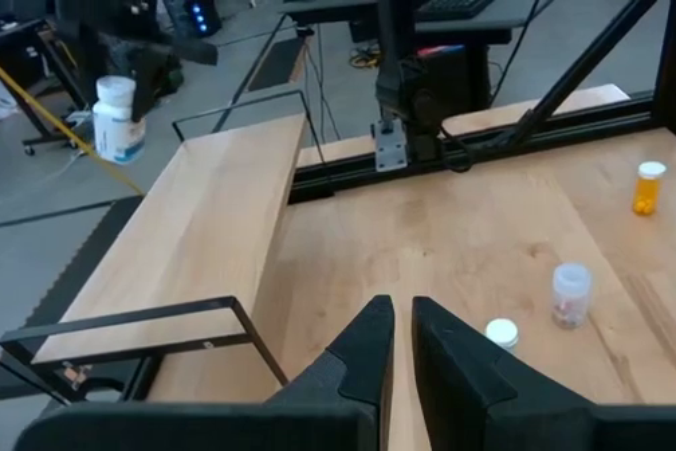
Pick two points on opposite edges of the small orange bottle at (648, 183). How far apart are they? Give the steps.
Actual span ≈ 6.3 cm
Edges: (640, 213), (654, 161)
Span in pixels = √((654 - 640)² + (213 - 161)²) = 54 px
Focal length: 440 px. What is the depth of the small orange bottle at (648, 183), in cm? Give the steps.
Depth = focal length · actual span / span in pixels = 440 · 6.3 / 54 = 51.3 cm
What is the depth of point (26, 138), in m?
4.149
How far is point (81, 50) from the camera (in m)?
0.413
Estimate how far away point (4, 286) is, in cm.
238.1
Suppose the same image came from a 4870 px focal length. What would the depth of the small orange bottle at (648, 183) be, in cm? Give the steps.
Depth = focal length · actual span / span in pixels = 4870 · 6.3 / 54 = 568.2 cm
